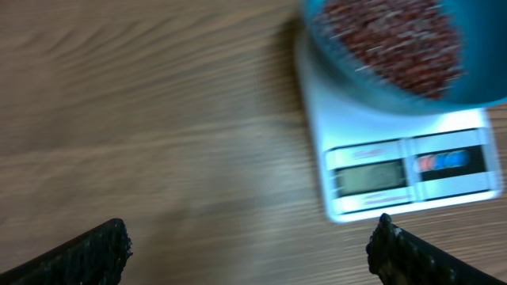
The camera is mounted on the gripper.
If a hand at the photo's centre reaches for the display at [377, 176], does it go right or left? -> right
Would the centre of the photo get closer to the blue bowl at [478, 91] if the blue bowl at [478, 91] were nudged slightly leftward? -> yes
